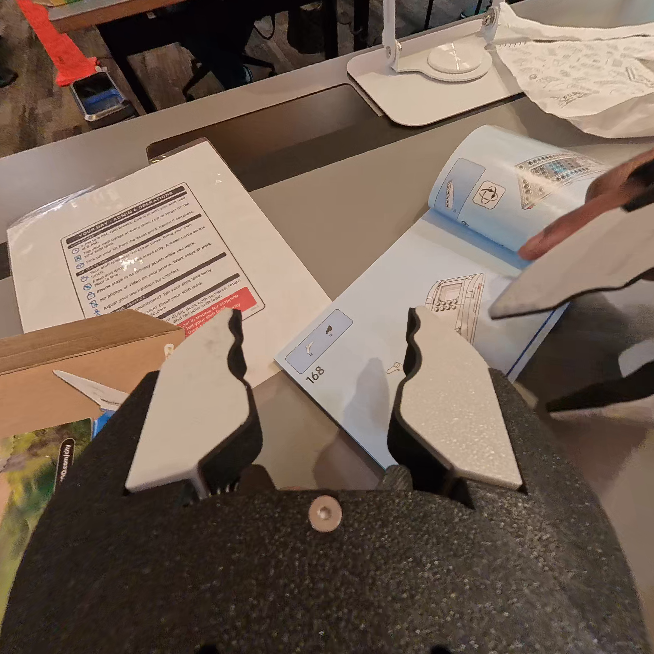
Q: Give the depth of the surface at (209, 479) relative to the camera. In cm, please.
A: 6.4 cm
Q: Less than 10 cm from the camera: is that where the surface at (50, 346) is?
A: no
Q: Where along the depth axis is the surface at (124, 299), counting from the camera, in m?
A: 0.229 m
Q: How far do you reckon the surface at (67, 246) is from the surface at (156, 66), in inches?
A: 118.0 in
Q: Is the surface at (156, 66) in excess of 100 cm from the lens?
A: yes
